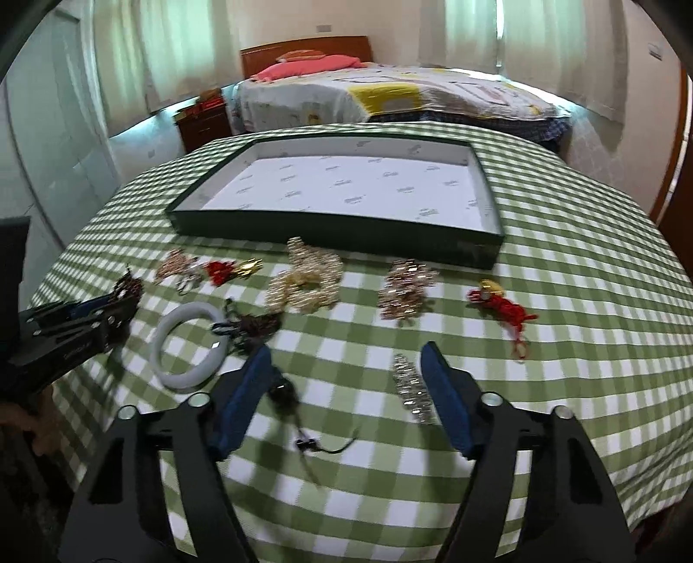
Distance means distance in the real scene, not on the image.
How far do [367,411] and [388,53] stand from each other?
2.974 meters

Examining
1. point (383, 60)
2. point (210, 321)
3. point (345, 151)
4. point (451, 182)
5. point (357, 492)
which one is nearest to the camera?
point (357, 492)

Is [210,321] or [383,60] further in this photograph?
[383,60]

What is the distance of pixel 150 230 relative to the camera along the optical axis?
0.286 m

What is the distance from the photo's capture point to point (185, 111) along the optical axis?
154.3 cm

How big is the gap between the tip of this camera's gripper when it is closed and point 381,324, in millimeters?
42

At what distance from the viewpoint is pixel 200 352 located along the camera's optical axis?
16.0 centimetres

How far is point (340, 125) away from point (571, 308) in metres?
0.551

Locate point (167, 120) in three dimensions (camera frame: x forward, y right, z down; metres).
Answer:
(1.695, -1.634, -1.446)

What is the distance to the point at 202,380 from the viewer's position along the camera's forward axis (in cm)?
14.0

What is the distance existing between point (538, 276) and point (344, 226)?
0.537 ft

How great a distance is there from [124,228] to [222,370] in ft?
1.121

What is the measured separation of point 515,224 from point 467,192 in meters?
0.069

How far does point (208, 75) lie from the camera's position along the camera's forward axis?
5.197 feet

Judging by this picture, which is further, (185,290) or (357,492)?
(185,290)

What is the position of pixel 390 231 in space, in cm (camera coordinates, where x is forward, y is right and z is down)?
(18.7, 3.1, -3.4)

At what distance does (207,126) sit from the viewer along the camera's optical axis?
169.6 cm

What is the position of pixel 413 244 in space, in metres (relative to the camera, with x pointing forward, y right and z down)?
(0.190, 0.049, -0.025)

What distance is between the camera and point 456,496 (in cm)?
8.9

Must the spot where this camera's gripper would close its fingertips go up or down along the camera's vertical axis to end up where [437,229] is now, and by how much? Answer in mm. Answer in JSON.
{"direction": "up", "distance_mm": 70}

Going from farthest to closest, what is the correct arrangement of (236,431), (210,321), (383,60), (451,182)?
(383,60)
(451,182)
(210,321)
(236,431)

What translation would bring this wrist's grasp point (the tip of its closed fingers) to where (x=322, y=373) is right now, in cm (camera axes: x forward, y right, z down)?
(1.7, -1.5, 1.7)

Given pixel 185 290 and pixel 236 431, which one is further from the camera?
pixel 185 290

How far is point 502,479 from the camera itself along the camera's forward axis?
0.041 metres

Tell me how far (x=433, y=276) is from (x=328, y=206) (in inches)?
5.60

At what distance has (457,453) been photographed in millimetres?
105

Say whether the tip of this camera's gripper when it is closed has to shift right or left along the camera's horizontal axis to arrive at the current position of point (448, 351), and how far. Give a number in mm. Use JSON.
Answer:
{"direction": "right", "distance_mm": 60}
